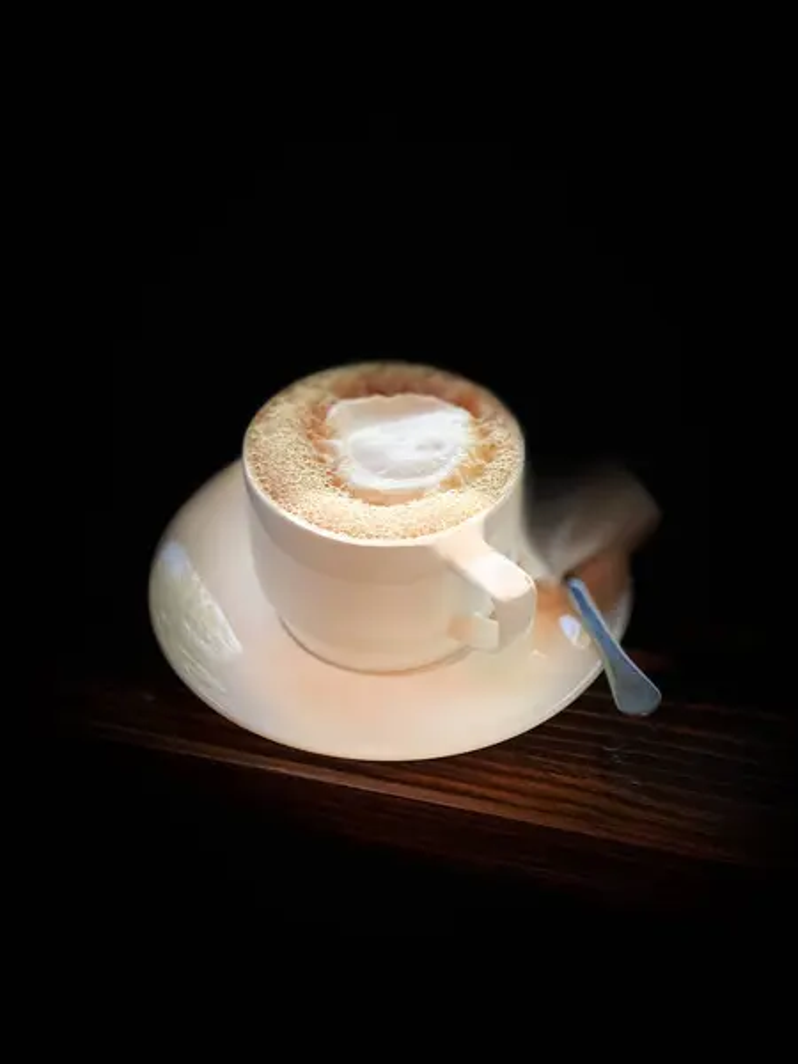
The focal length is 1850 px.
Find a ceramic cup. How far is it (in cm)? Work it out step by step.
Position in the image: (394, 584)
Edge pixels: (259, 580), (536, 594)
Span in the image = √((536 - 259)² + (594 - 580)²) = 277 px
Real span ≈ 8.6 cm
Depth = focal length × real span / span in the image = 1850 × 8.6 / 277 = 57.4 cm
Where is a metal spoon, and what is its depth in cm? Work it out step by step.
Position in the image: (614, 658)
Edge pixels: (568, 577), (646, 715)
Span in the image = √((646 - 568)² + (715 - 577)²) = 159 px
Real span ≈ 5.1 cm
Depth = focal length × real span / span in the image = 1850 × 5.1 / 159 = 59.3 cm
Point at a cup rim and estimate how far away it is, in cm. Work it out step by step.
Position in the image: (383, 539)
Edge pixels: (259, 497), (522, 476)
Span in the image = √((522 - 259)² + (497 - 476)²) = 264 px
Real span ≈ 8.2 cm
Depth = focal length × real span / span in the image = 1850 × 8.2 / 264 = 57.5 cm
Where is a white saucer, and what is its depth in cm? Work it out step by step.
Position in the image: (327, 694)
Edge pixels: (149, 605), (571, 701)
Span in the image = √((571 - 149)² + (701 - 605)²) = 433 px
Real span ≈ 14.1 cm
Depth = focal length × real span / span in the image = 1850 × 14.1 / 433 = 60.2 cm
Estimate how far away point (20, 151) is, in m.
0.67
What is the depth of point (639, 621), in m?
0.63
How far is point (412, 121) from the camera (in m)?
0.66
